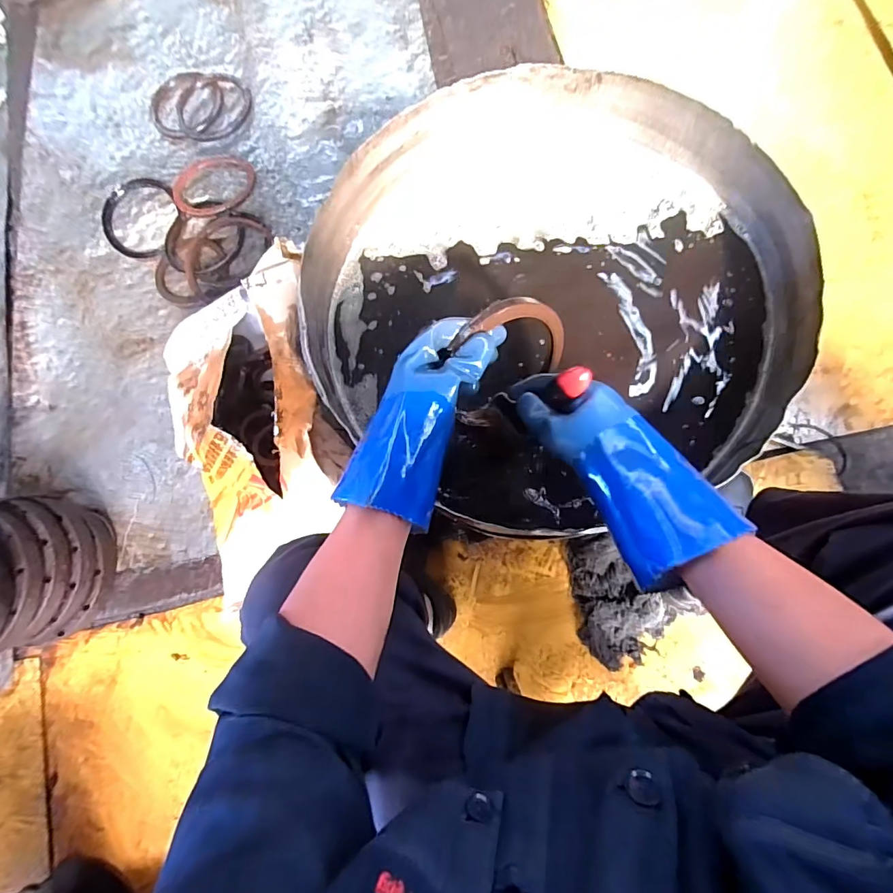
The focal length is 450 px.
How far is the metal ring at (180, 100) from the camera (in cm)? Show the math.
Endpoints: (150, 106), (224, 106)
Actual span ≈ 16.5 cm
Span in pixels = 224 − 150 = 74 px
Depth = focal length × actual span ÷ span in pixels = 450 × 16.5 ÷ 74 = 100.3 cm
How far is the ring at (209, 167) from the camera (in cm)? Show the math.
Endpoints: (171, 186), (254, 186)
Actual span ≈ 17.3 cm
Span in pixels = 254 − 171 = 83 px
Depth = focal length × actual span ÷ span in pixels = 450 × 17.3 ÷ 83 = 93.8 cm
